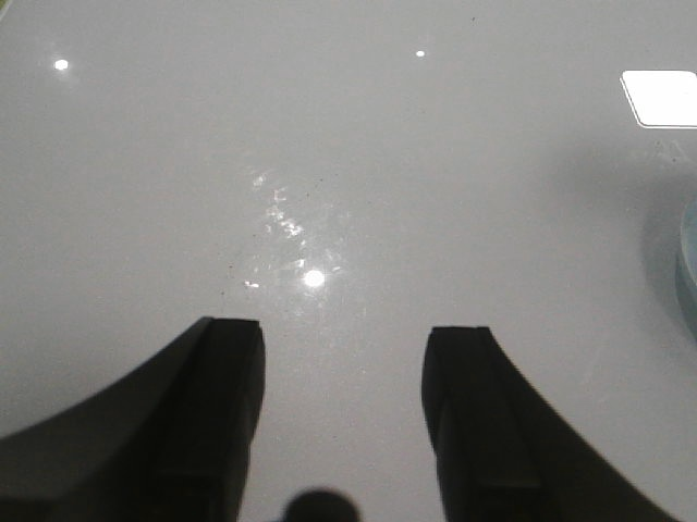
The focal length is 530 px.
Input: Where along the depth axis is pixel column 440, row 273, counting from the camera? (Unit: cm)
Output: 37cm
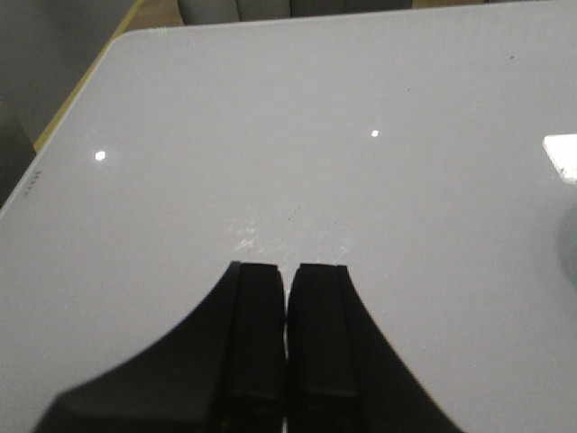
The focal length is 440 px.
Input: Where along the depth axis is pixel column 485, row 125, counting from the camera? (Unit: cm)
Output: 52cm
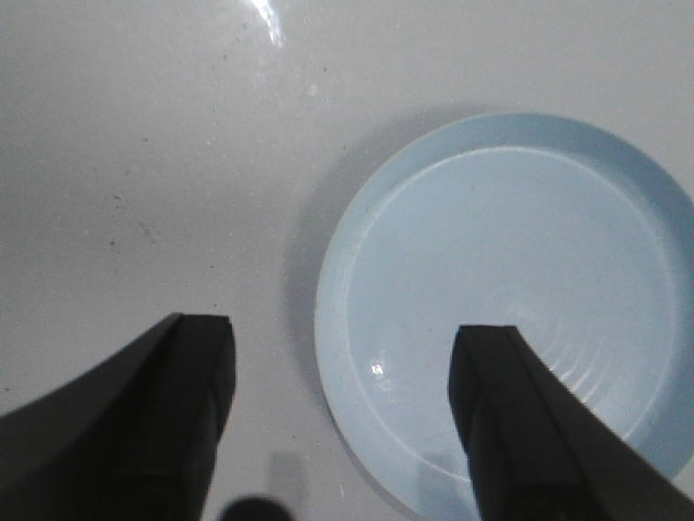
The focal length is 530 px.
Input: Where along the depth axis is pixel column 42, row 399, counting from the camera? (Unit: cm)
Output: 8cm
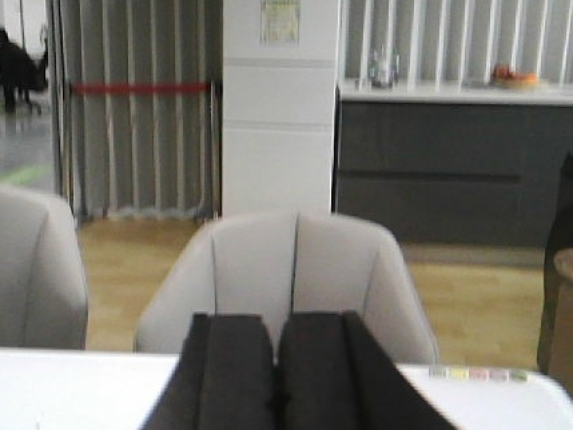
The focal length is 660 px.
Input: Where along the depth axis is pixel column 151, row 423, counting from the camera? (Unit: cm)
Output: 9cm
